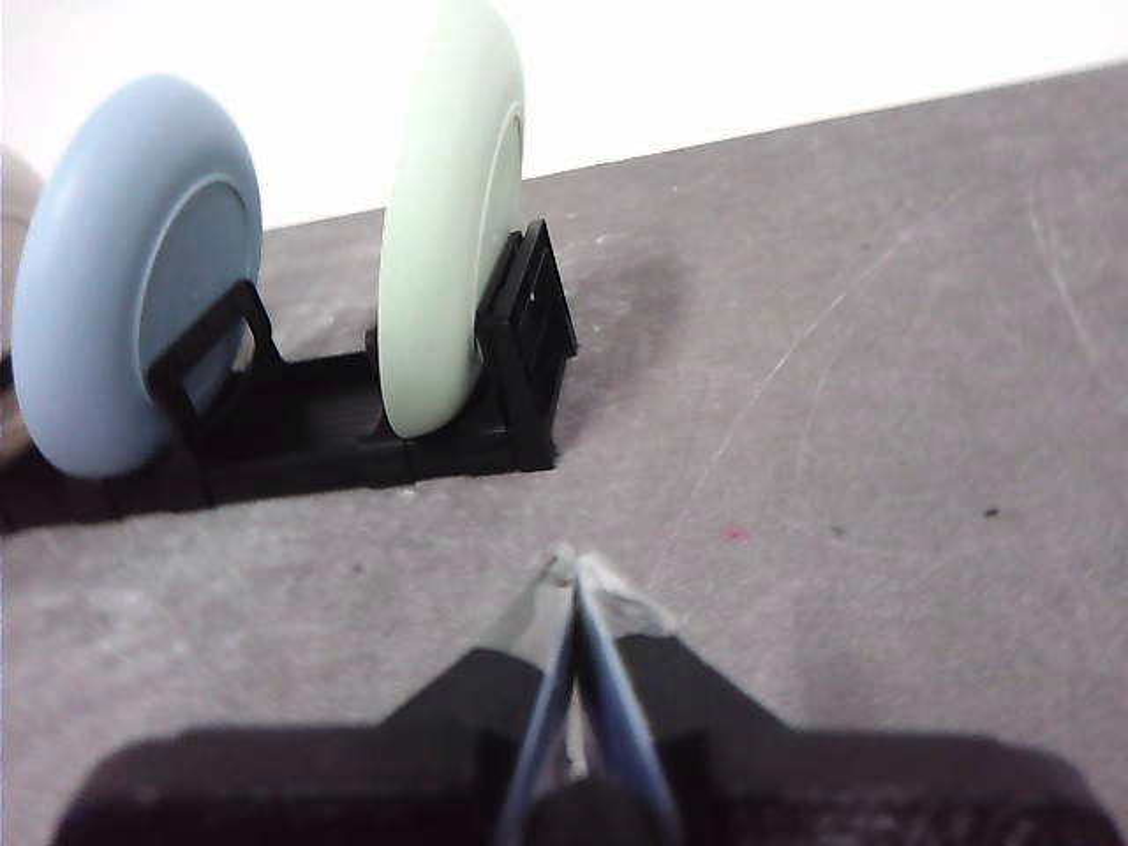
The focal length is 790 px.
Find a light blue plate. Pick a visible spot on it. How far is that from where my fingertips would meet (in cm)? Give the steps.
Where the fingertips would meet: pixel (577, 574), depth ≈ 13.4 cm
Light blue plate: pixel (133, 267), depth ≈ 33.0 cm
Forward = object depth - fingertip depth = 33.0 - 13.4 = 19.6 cm
Right of the fingertips ≈ -18.4 cm
Down from the fingertips ≈ -8.9 cm
Total distance = √(forward² + right² + down²) = √(19.6² + (-18.4)² + (-8.9)²) = 28.3 cm
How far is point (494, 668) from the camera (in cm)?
9.0
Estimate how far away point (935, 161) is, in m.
0.564
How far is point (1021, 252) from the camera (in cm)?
43.2
